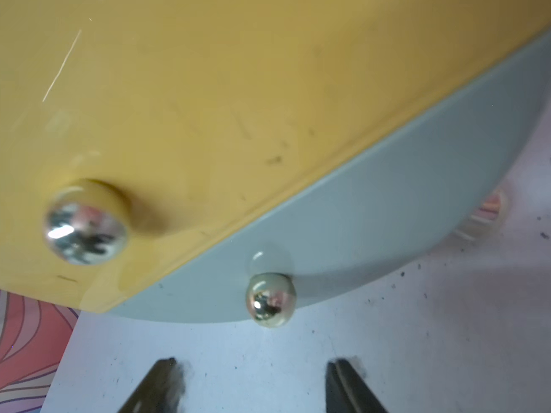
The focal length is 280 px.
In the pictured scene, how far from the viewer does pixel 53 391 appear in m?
0.467

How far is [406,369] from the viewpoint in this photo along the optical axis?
5.28 inches

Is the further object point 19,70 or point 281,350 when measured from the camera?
point 281,350

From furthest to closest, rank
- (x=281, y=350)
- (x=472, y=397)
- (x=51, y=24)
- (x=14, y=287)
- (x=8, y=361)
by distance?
(x=8, y=361), (x=281, y=350), (x=472, y=397), (x=14, y=287), (x=51, y=24)

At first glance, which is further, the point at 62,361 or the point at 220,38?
the point at 62,361

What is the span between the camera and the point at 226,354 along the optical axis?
0.217 m

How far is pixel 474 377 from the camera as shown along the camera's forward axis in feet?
0.385

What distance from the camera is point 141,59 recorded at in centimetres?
4.4

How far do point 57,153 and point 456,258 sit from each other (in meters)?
0.159

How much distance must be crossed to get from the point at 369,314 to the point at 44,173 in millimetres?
153

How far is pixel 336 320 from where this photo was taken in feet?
0.549

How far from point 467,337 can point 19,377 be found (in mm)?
730

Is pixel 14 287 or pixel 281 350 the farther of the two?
pixel 281 350

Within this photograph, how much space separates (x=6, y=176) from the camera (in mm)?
57

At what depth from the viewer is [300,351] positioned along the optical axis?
6.88 inches

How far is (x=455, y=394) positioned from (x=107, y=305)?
0.146 meters

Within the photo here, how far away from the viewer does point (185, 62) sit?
4.4 cm

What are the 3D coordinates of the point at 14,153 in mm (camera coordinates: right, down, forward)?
(-53, -10, 54)

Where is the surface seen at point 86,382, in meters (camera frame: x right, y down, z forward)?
(-0.275, 0.238, 0.385)

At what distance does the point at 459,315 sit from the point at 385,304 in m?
0.033

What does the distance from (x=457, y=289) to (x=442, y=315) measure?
0.013 m

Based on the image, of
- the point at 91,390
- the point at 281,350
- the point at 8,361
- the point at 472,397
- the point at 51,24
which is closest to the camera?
the point at 51,24

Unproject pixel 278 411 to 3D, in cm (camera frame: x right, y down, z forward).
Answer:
(0.1, 11.5, 16.7)
